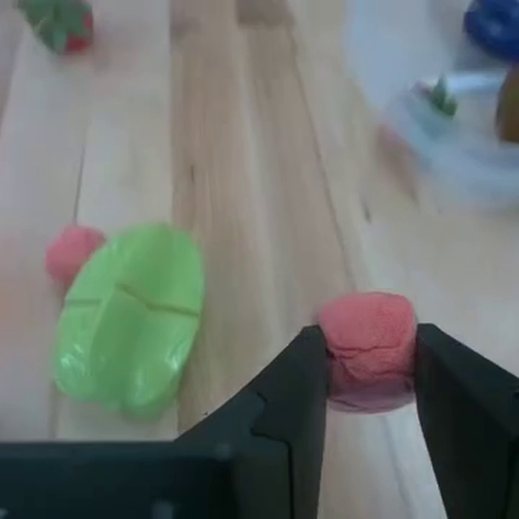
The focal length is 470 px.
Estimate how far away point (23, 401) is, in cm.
17.4
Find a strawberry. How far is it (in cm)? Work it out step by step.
Location: (61, 28)
Endpoints: (32, 27), (92, 27)
Size in pixels = 92 − 32 = 60 px
Actual size ≈ 3.2 cm
Depth = focal length × actual size ÷ size in pixels = 470 × 3.2 ÷ 60 = 25.1 cm
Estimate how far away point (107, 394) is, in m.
0.150
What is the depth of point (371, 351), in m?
0.100
